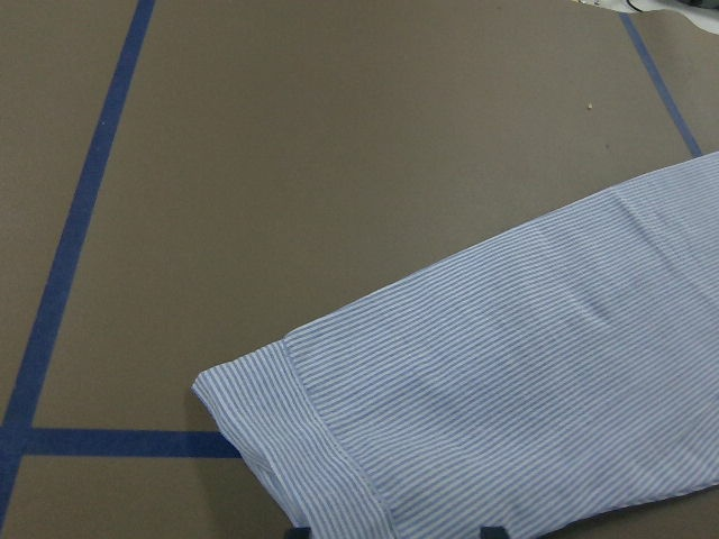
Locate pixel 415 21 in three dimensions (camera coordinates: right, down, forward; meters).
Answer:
(0.042, -0.190, 0.395)

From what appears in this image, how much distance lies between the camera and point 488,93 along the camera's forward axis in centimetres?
36.9

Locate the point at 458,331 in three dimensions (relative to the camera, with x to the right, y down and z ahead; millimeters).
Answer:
(48, 29, 256)

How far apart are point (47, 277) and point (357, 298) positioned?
138 millimetres

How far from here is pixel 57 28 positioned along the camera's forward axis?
304mm

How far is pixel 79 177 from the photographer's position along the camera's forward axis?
25.5 cm

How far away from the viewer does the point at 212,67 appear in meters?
0.32

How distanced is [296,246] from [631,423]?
186mm

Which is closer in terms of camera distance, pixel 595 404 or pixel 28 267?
pixel 28 267

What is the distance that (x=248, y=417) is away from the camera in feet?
0.67

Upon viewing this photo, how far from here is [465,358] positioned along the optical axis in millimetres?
249

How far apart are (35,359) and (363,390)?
5.22 inches

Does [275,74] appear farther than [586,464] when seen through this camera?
Yes

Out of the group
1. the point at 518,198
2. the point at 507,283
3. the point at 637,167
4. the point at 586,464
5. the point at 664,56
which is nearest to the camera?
the point at 586,464

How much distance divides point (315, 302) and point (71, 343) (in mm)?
104

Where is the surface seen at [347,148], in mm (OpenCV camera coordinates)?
(-7, -73, 309)

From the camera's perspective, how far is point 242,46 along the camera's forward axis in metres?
0.33

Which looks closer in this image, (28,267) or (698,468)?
(28,267)

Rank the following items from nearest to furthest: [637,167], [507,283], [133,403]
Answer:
[133,403] < [507,283] < [637,167]

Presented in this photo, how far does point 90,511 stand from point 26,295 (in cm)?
9.4

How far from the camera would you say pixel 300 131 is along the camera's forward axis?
307 millimetres

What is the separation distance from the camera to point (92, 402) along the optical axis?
0.666 ft

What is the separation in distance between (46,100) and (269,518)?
0.784ft
